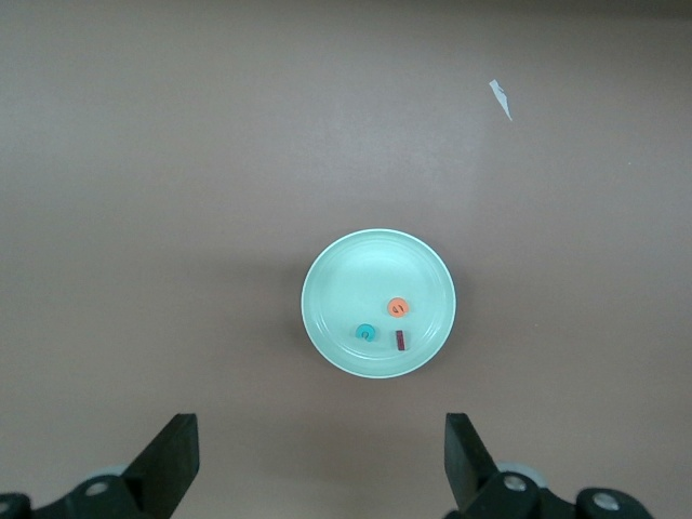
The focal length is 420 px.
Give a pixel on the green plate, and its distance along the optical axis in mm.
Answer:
(368, 276), 549 mm

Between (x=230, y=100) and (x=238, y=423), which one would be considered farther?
(x=238, y=423)

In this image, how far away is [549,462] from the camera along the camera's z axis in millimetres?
586

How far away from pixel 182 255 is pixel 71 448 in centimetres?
34.0

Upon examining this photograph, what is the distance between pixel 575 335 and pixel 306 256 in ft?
1.229

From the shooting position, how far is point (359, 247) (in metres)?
0.542

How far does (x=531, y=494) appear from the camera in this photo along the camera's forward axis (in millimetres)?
99

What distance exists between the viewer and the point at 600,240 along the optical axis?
1.761ft

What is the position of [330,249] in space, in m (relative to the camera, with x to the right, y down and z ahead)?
(-0.024, -0.019, 0.530)

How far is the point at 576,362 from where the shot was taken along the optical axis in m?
0.563

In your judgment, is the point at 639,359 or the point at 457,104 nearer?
the point at 457,104

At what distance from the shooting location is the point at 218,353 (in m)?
0.578

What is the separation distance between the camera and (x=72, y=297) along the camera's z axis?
57.4 centimetres

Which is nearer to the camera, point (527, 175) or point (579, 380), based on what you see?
point (527, 175)

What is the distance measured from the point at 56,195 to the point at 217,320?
0.270 metres

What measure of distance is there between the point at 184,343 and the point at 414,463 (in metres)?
0.366

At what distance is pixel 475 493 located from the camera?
0.368 feet

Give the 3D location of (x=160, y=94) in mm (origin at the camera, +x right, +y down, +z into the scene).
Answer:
(-239, -215, 528)
